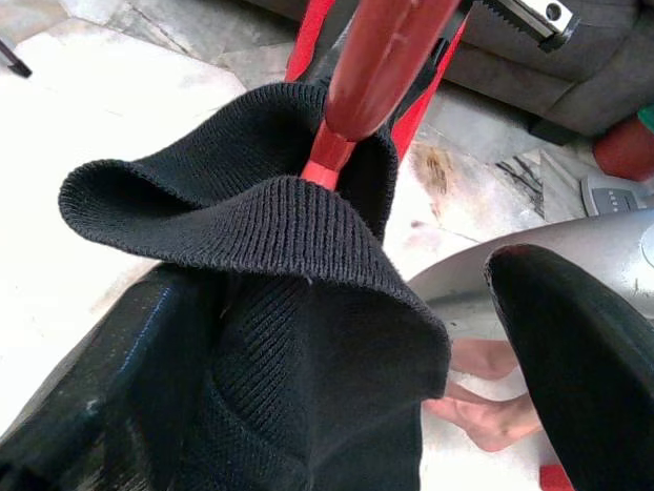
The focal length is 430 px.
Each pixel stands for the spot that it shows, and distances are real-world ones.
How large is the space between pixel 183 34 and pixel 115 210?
3.805ft

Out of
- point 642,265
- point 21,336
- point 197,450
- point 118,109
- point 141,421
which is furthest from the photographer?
point 118,109

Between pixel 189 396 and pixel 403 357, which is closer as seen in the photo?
pixel 189 396

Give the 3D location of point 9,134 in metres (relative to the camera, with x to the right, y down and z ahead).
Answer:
(-0.638, -0.224, 0.851)

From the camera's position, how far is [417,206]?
1081 mm

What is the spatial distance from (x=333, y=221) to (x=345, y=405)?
2.26 inches

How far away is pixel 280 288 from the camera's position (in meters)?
0.083

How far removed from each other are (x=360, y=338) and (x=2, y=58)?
112.7cm

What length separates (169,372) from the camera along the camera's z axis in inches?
2.68

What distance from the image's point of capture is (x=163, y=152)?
0.323 feet

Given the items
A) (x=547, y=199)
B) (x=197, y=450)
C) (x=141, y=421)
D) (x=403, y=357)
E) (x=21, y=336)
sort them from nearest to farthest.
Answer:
(x=141, y=421) → (x=197, y=450) → (x=403, y=357) → (x=21, y=336) → (x=547, y=199)

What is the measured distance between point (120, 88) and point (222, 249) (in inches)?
41.38

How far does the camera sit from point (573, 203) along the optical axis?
123.4 cm

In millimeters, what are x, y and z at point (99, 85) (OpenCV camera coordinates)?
(-509, -357, 943)

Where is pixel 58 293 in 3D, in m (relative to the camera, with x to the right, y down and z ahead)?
(-0.477, 0.086, 0.751)

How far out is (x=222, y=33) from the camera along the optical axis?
43.59 inches

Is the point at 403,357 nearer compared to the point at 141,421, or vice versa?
the point at 141,421

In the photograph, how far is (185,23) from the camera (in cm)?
108.6

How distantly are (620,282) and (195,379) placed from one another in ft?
0.945

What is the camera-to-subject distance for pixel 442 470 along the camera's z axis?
31.91 inches

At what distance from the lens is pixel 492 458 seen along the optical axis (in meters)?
0.844

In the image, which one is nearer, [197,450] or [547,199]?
[197,450]
